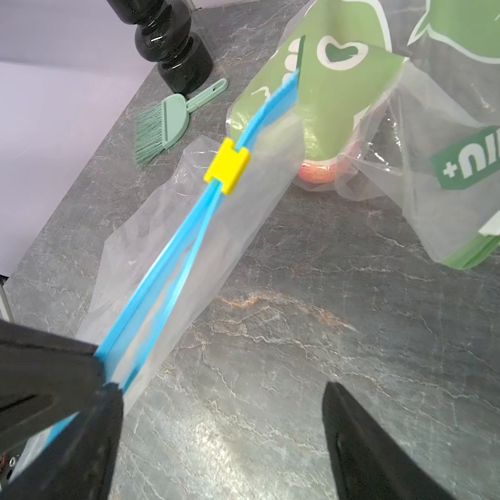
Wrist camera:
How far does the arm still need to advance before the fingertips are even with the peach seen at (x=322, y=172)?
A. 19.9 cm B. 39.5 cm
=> A. 19.9 cm
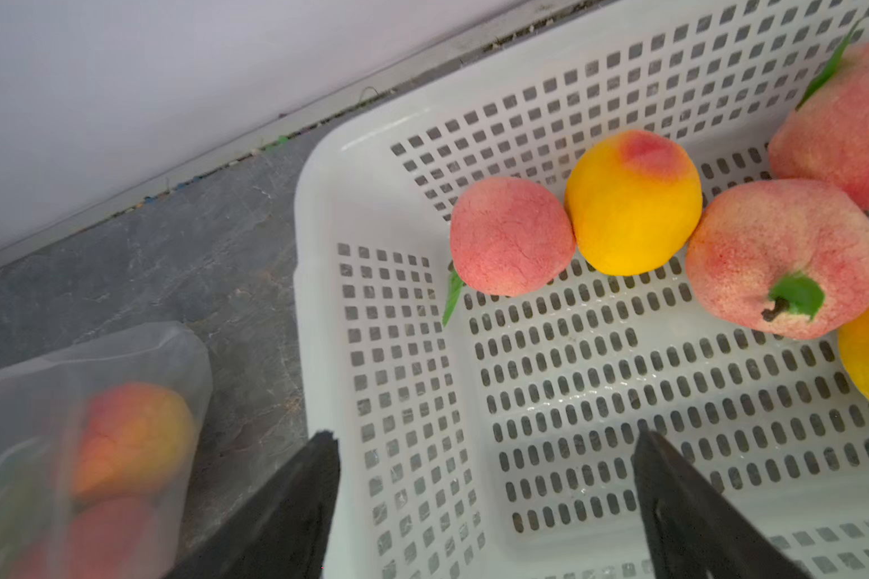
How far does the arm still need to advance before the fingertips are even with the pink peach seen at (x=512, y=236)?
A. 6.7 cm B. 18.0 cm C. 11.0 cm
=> C. 11.0 cm
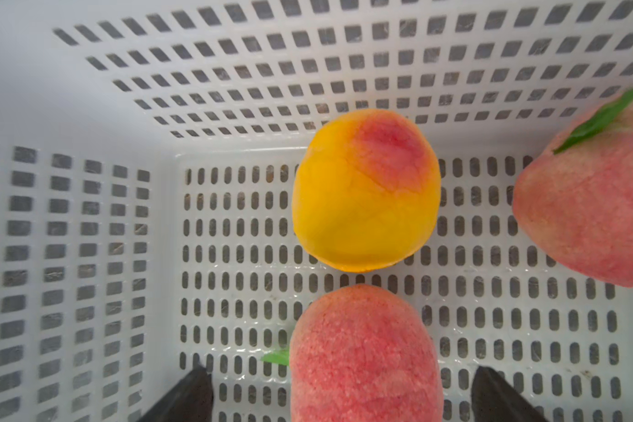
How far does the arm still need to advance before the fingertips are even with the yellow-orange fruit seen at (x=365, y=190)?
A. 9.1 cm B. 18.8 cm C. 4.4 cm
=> C. 4.4 cm
